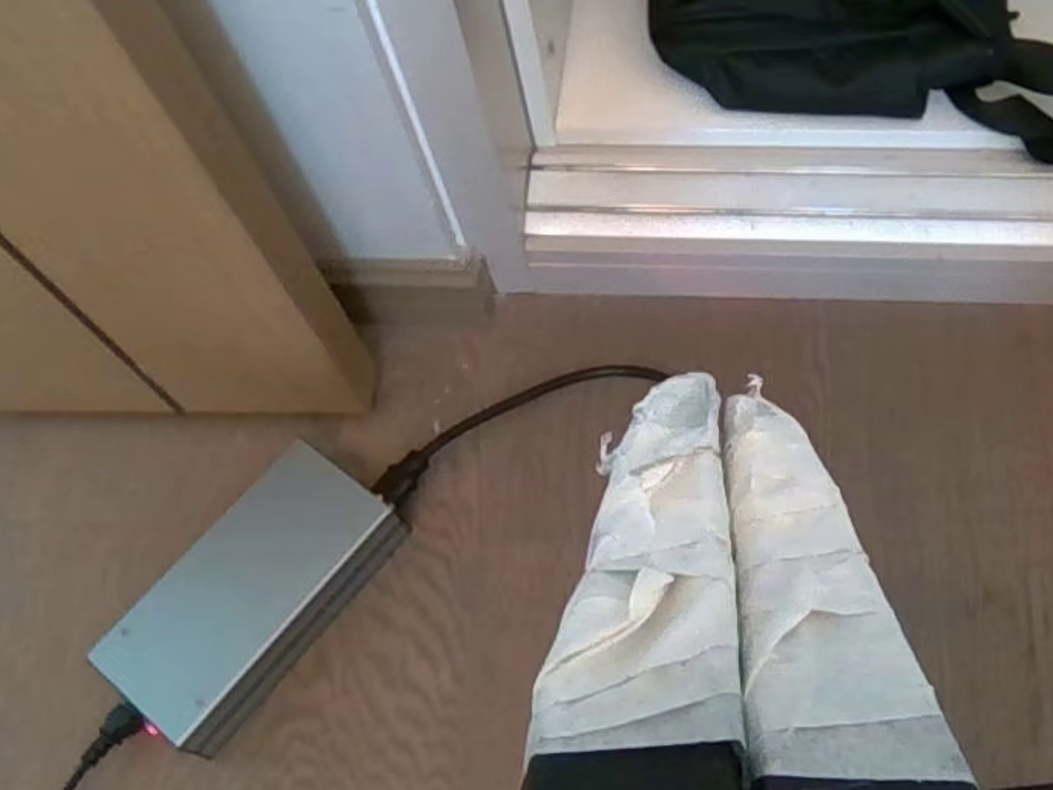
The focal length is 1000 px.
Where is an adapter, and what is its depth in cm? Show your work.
Pixel: (203, 646)
Endpoints: (142, 712), (358, 484)
Size in pixels = sqrt((358 - 142)**2 + (712 - 484)**2) = 314 px
True size ~ 21.6 cm
Distance = focal length * true size / size in pixels = 1000 * 21.6 / 314 = 68.8 cm
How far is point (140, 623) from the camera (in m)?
0.714
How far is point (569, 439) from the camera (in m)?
0.811
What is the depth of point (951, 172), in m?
0.804
